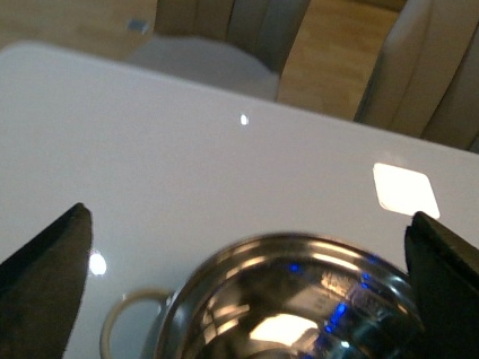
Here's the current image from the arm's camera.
Estimate the distance from the fingertips to the pot seen at (220, 269). Answer in inches.
=> 9.6 inches
